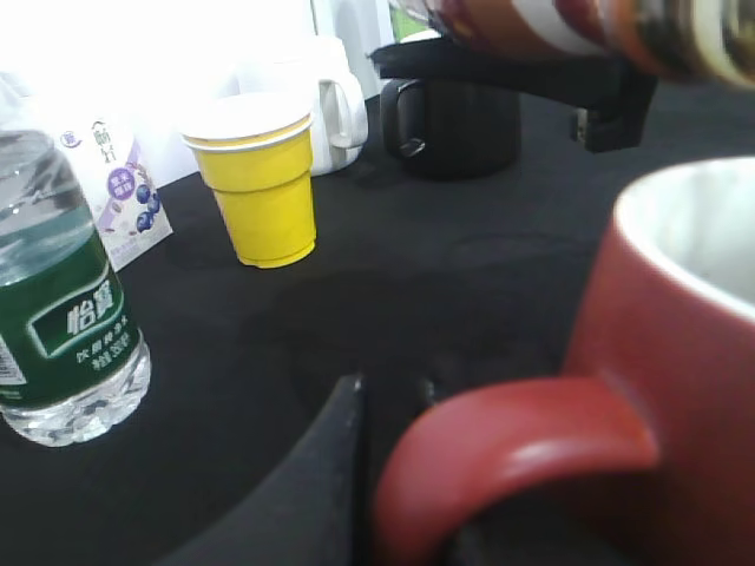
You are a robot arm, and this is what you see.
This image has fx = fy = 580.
[request] camera to the white mug at column 332, row 99 distance pls
[reply] 41.8 centimetres
[request] What gripper opening do I need for the yellow paper cup at column 262, row 182?
[reply] 5.6 centimetres
[request] How far does the yellow paper cup at column 262, row 182 extend at its longest?
[reply] 10.1 centimetres
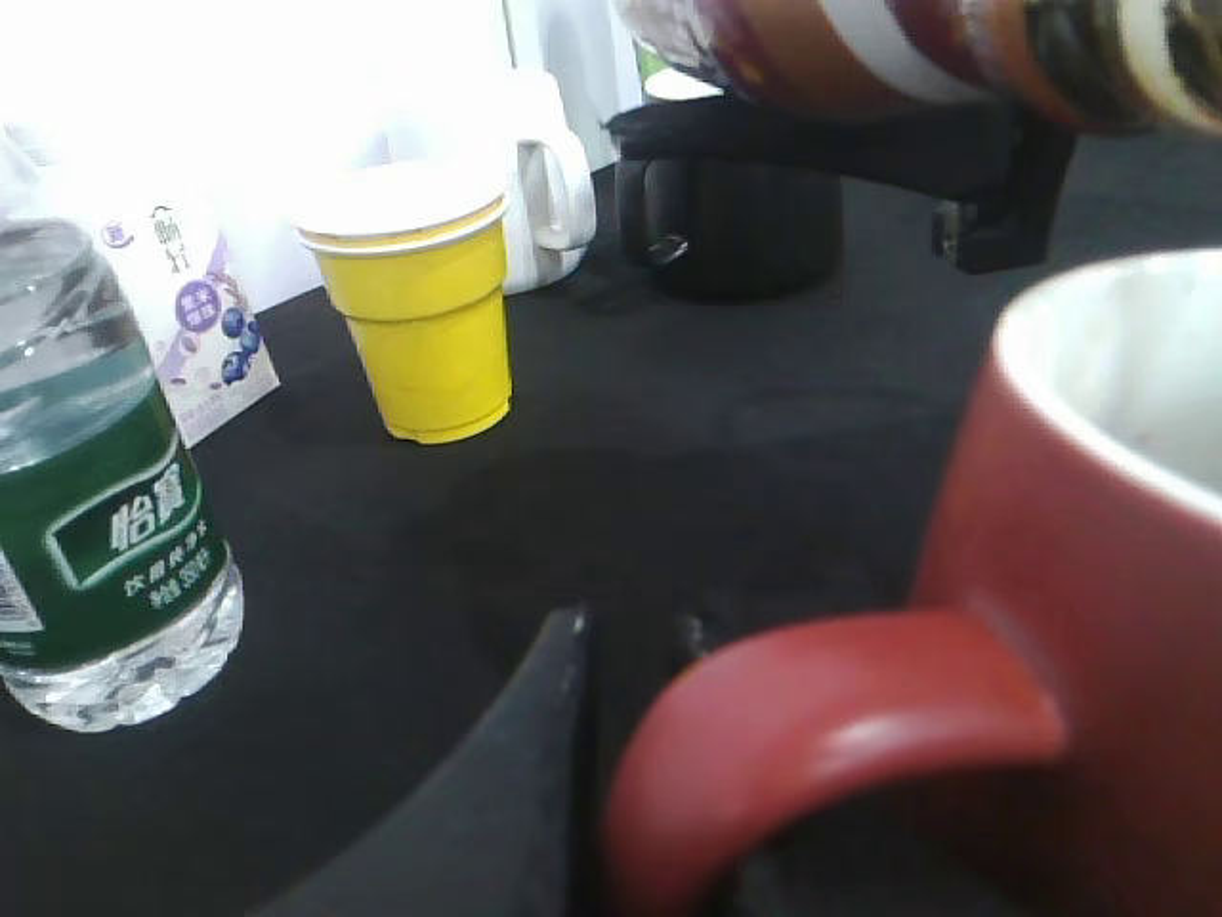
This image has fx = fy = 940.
[request] camera to the yellow cup at column 428, row 304 distance pls
[reply] 30.3 centimetres
[request] What gripper opening do I need for the yellow cup at column 428, row 304?
[reply] 5.8 centimetres
[request] How far does the yellow cup at column 428, row 304 extend at its longest?
[reply] 10.5 centimetres
